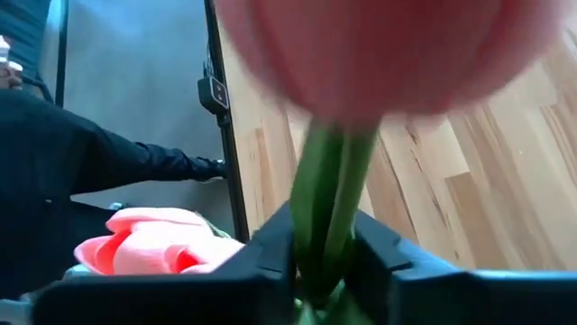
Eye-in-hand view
> What distance is the surface at <307, 240> from the camera at? Answer in centimeters. Tell me briefly.
I'd say 7.7 cm.
> Does the gap between the lens and the surface at <485, 252> exceed 67 cm?
no
> Please estimate how far the surface at <524, 171> lies from the surface at <485, 252>. Answer in centimeters. Tell me briefly.
Somewhere around 11.2 cm.
> What's the camera's distance to the surface at <524, 171>? Answer in centimeters. Tell me briefly.
Estimated at 36.1 cm.
> What's the range from the camera to the surface at <215, 22>? Answer in centimeters. Tell me briefly.
About 57.0 cm from the camera.
